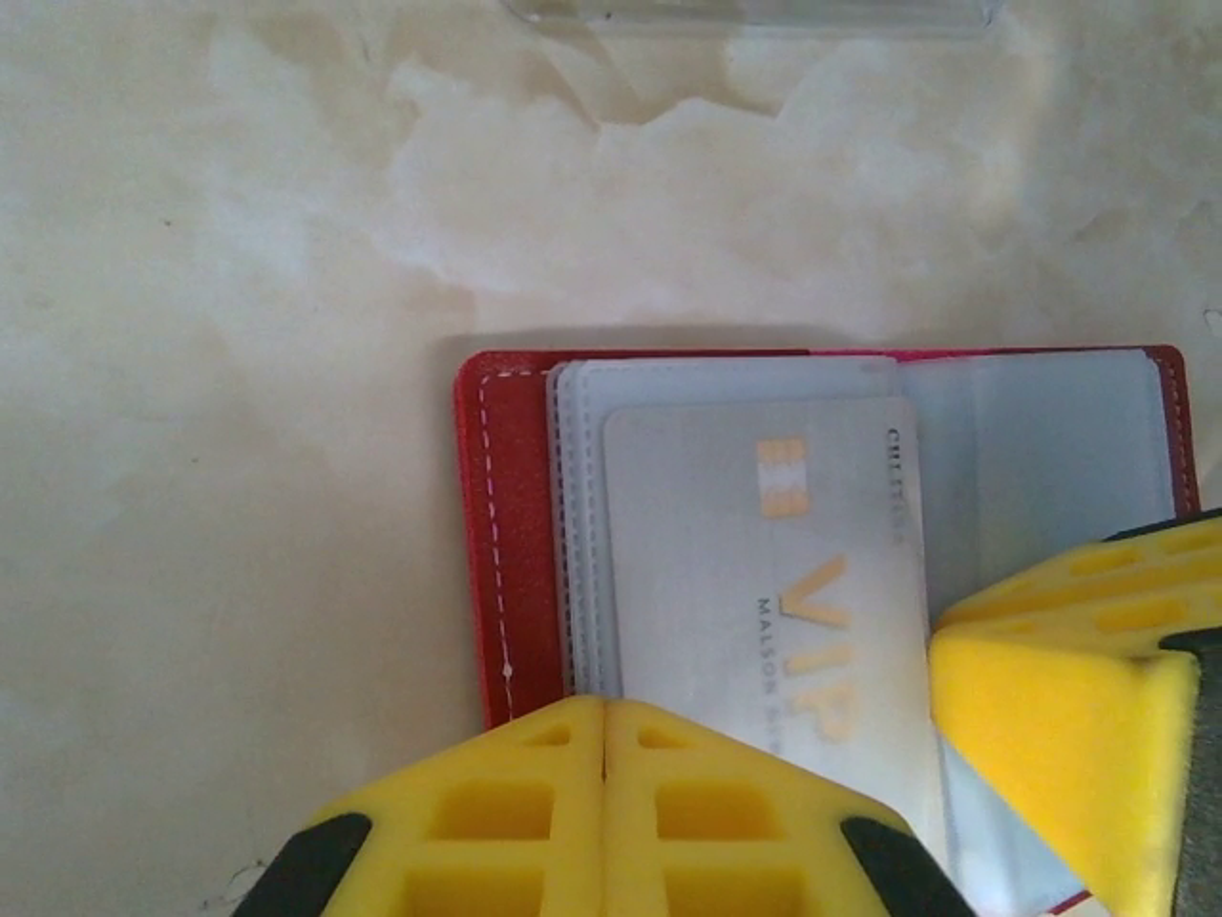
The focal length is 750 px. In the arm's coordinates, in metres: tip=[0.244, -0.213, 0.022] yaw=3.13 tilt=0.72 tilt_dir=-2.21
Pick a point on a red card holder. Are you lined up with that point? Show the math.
Red card holder: pixel (506, 537)
Spot straight below the gripper: (569, 721)
Gap right in the picture ≈ -0.011 m
Gap up in the picture ≈ 0.025 m
Picture right, in the arm's axes = (cos(yaw), sin(yaw)) = (cos(3.13), sin(3.13)) = (-1.000, 0.012)
Picture up, in the arm's axes = (-sin(yaw), cos(yaw)) = (-0.012, -1.000)
Move = gap right × picture right + gap up × picture up = -0.011 × (-1.000, 0.012) + 0.025 × (-0.012, -1.000) = (0.011, -0.025) m
Target = tip + move = (0.244, -0.213) + (0.011, -0.025) = (0.255, -0.238) m
Length of the move = √(0.011² + (-0.025)²) = 0.027 m
Lined up (within 0.02 m)? 0.027 ≥ 0.02, so no
